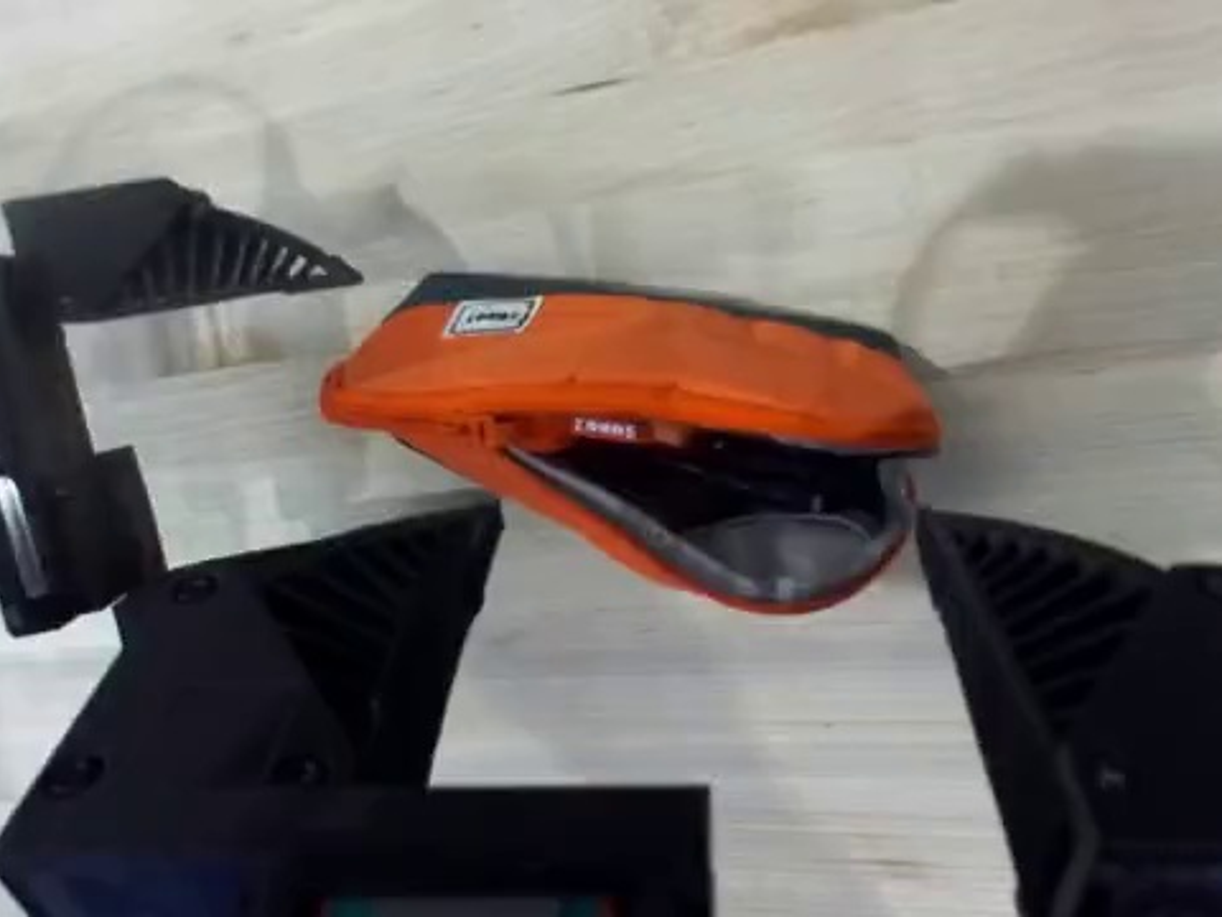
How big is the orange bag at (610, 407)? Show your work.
Real size ~ 21.4 cm
Opposite edges: (373, 333), (913, 502)
Size in pixels = sqrt((913 - 373)**2 + (502 - 333)**2) = 566 px
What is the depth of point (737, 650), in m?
0.398
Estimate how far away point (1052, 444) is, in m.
0.349
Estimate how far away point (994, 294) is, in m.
0.347
